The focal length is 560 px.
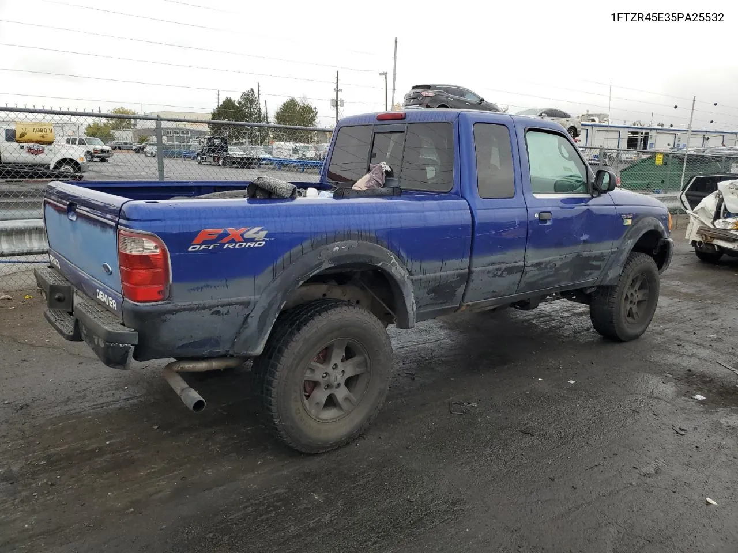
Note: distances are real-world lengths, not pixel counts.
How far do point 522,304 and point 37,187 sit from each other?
548 centimetres

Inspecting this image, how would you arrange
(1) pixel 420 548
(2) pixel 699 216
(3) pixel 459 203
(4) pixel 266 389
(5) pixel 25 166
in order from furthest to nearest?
(2) pixel 699 216, (5) pixel 25 166, (3) pixel 459 203, (4) pixel 266 389, (1) pixel 420 548

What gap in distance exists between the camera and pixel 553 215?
14.7ft

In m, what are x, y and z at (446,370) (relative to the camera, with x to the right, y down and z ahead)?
(0.67, 0.81, 4.86)

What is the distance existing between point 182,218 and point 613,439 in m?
3.04

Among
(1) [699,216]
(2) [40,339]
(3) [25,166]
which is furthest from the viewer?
(1) [699,216]

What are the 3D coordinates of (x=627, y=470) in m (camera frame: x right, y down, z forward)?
(1.55, 1.16, 3.37)

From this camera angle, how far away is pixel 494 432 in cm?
379

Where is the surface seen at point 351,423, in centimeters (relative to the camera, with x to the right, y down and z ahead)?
(-11, 91, 351)

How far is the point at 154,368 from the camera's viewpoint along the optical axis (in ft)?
15.0

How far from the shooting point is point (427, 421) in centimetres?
391

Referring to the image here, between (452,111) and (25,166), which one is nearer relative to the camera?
(452,111)

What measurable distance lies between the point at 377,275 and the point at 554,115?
11200 mm

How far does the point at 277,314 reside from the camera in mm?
3182

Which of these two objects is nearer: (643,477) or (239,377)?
(643,477)

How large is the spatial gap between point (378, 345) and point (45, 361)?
9.67ft

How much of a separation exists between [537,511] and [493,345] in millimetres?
2684

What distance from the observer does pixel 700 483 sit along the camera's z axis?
10.7ft

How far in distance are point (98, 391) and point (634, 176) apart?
49.5 ft

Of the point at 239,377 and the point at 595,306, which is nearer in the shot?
the point at 239,377

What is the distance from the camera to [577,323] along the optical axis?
6355 millimetres

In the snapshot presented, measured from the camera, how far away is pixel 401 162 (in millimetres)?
4355

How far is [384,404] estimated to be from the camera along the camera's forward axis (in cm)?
417
